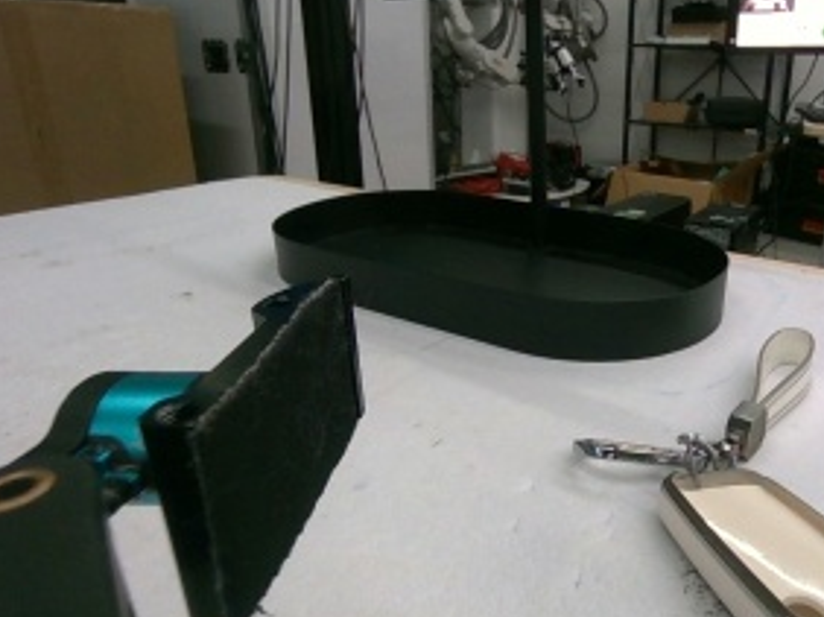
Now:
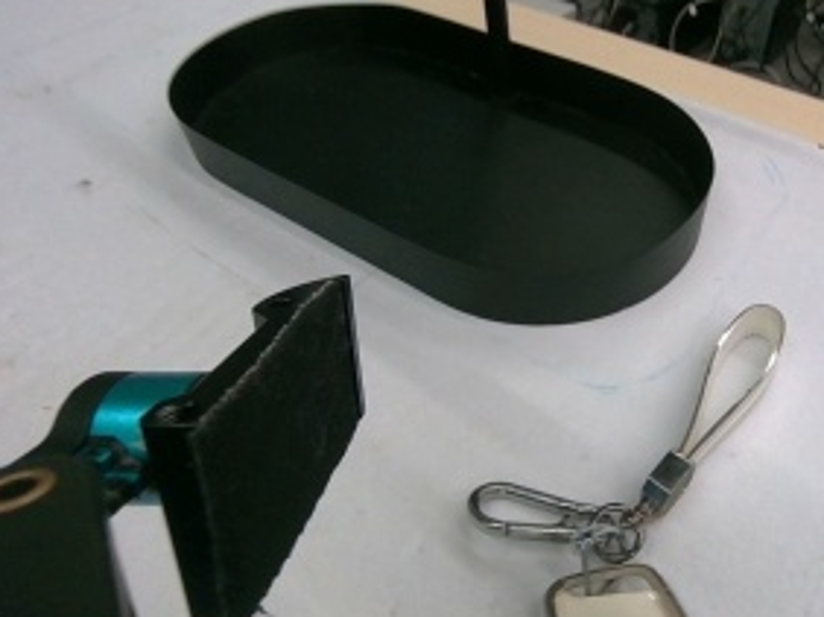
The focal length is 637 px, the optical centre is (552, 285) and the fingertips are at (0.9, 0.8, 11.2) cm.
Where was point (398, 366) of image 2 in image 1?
[485, 385]
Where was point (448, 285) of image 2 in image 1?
[519, 332]
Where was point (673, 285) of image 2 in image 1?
[709, 340]
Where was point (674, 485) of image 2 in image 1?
[754, 417]
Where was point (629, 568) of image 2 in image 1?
[732, 472]
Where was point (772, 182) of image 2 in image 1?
[772, 288]
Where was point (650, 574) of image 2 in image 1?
[753, 475]
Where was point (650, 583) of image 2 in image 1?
[755, 480]
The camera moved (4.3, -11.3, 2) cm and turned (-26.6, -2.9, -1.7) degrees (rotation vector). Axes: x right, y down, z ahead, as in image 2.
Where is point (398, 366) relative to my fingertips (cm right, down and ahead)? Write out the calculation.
Same point in image 1: (485, 385)
Lens distortion: small
Corrected for the turn = (485, 385) rotated by (26.6, 2.9, 1.7) degrees = (518, 80)
Shift in y = 80 - 366 = -286 px
Pixels from centre = 80 - 285 = -205 px
Depth = (focal length * move down - pixels from centre * move ahead) / shift = (637 * (-11.3) - (-205) * 2) / (-286) = (-7198.1 - (-410)) / (-286) = -6788.1 / (-286) = 23.7 cm
Right of the camera = (x - centre x) * depth / focal length = (398 - 552) * 23.7 / 637 = -5.7 cm
Down from the camera = (y - centre y) * depth / focal length = (366 - 285) * 23.7 / 637 = 3.0 cm
Offset = (right, down, depth) - fingertips = (-5.7, 3.0, 23.7) - (0.9, 0.8, 11.2) = (-6.6, 2.2, 12.5) cm
Between the fingers? no
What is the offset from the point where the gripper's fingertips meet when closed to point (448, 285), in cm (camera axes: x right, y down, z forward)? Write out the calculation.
Same point in image 1: (519, 332)
Lens distortion: small
Corrected for the turn = (519, 332) rotated by (26.6, 2.9, 1.7) degrees = (554, 22)
Shift in y = 22 - 285 = -263 px
Pixels from centre = 22 - 285 = -263 px
Depth = (focal length * move down - pixels from centre * move ahead) / shift = (637 * (-11.3) - (-263) * 2) / (-263) = (-7198.1 - (-526)) / (-263) = -6672.1 / (-263) = 25.4 cm
Right of the camera = (x - centre x) * depth / focal length = (448 - 552) * 25.4 / 637 = -4.1 cm
Down from the camera = (y - centre y) * depth / focal length = (285 - 285) * 25.4 / 637 = 0.0 cm
Offset = (right, down, depth) - fingertips = (-4.1, 0.0, 25.4) - (0.9, 0.8, 11.2) = (-5.0, -0.8, 14.2) cm
Between the fingers? no
